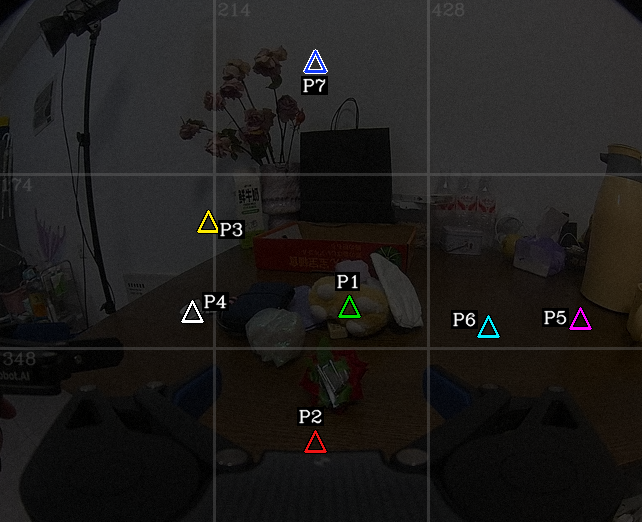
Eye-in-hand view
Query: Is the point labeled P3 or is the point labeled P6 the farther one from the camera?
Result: the point labeled P3
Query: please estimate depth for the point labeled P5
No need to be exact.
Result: 371 millimeters
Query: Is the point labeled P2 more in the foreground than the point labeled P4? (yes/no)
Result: yes
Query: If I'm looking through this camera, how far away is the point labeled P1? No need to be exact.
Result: 362 millimeters
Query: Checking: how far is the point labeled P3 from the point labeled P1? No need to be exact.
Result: 878 millimeters
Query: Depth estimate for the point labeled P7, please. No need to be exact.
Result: 832 millimeters
